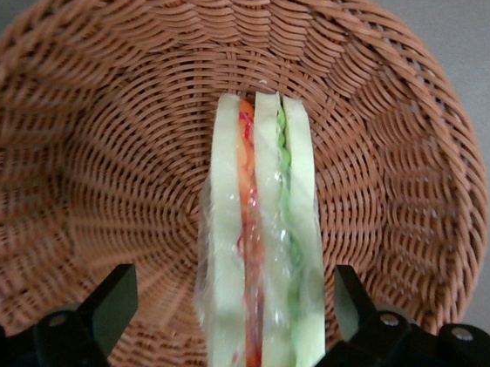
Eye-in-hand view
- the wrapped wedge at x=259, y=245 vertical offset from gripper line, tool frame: 0.8 inches up
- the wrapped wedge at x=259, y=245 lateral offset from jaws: 0.4 inches to the right
